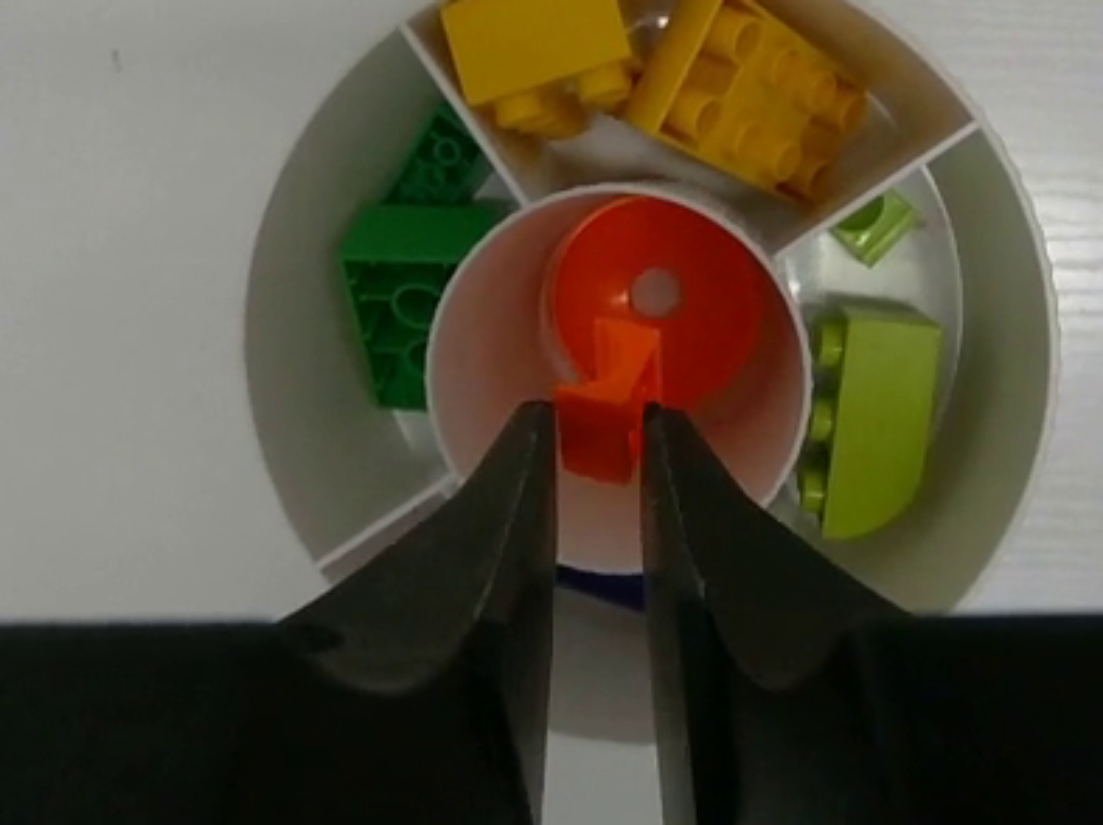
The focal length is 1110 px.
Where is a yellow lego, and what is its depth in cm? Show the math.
Position in the image: (731, 91)
Endpoints: (715, 163), (788, 27)
Size in the image = √((788 − 715)² + (163 − 27)²) = 154 px
Actual size ≈ 3.1 cm
Depth = focal length × actual size / size in the image = 1110 × 3.1 / 154 = 22.3 cm
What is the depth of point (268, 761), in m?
0.035
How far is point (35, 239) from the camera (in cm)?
30.9
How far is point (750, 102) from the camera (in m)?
0.220
